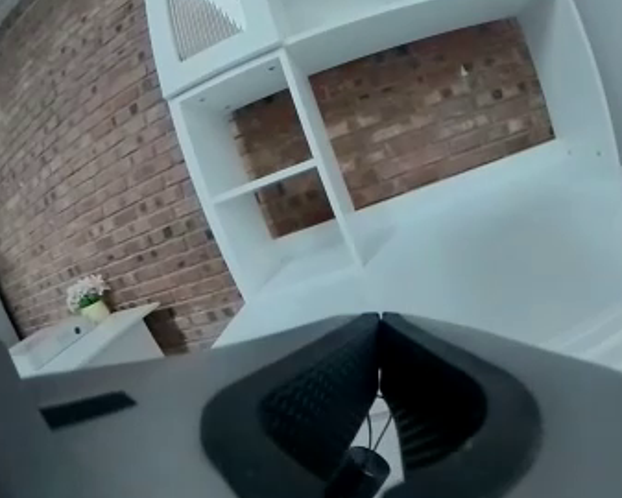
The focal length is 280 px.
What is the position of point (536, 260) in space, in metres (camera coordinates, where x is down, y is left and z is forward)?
(0.036, -0.336, 0.343)

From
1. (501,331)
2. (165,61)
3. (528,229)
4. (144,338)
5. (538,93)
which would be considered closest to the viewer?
(501,331)

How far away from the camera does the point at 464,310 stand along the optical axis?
13.72 inches

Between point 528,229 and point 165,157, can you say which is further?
point 165,157

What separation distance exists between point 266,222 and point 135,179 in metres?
0.539

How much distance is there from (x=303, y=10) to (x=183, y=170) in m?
0.644

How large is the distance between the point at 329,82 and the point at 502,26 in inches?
23.91

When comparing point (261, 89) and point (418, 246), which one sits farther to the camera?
point (261, 89)

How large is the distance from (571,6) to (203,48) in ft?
2.777

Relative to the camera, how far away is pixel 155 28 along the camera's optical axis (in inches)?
19.80

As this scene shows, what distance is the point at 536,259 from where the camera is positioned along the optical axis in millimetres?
346

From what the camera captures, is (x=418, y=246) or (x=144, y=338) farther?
(x=144, y=338)

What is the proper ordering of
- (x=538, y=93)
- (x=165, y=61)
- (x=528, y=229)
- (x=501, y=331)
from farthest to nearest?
1. (x=538, y=93)
2. (x=165, y=61)
3. (x=528, y=229)
4. (x=501, y=331)

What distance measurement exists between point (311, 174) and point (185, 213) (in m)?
0.473

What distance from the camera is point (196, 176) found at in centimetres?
60.5

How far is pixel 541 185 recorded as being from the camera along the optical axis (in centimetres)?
52.5

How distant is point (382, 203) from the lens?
75.5 cm

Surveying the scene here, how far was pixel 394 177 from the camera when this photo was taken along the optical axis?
2.626ft

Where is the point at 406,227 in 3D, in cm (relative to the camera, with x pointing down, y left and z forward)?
(-4.9, -24.3, 68.8)

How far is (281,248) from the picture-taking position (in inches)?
33.59

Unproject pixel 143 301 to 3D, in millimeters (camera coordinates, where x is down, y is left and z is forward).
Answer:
(236, 698, 1165)

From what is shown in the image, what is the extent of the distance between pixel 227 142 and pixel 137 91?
50.7 centimetres

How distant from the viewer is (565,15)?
1.034 feet
